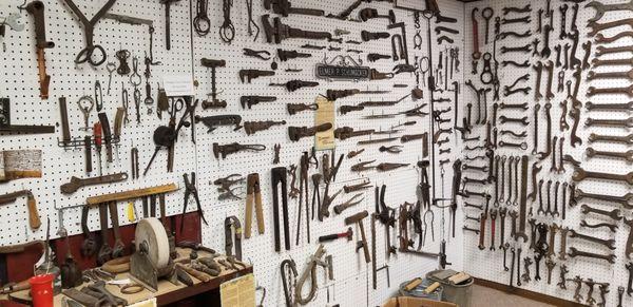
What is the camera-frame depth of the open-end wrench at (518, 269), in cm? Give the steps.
Opposite edges: (519, 248), (518, 285)
True size across the view ~ 35.6 cm
Apparent size = sqrt((519 - 518)**2 + (285 - 248)**2) = 37 px
Focal length ~ 470 px
Distance from the camera = focal length * true size / apparent size = 470 * 35.6 / 37 = 452.2 cm
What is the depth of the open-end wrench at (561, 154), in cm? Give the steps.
Opposite edges: (561, 137), (561, 171)
True size across the view ~ 30.1 cm
Apparent size = 171 - 137 = 34 px
Distance from the camera = focal length * true size / apparent size = 470 * 30.1 / 34 = 416.1 cm
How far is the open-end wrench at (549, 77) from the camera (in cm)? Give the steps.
Opposite edges: (549, 61), (549, 99)
True size across the view ~ 33.5 cm
Apparent size = 99 - 61 = 38 px
Distance from the camera = focal length * true size / apparent size = 470 * 33.5 / 38 = 414.3 cm
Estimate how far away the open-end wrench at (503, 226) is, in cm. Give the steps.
Opposite edges: (503, 209), (502, 247)
True size across the view ~ 35.9 cm
Apparent size = sqrt((503 - 502)**2 + (247 - 209)**2) = 38 px
Distance from the camera = focal length * true size / apparent size = 470 * 35.9 / 38 = 444.0 cm
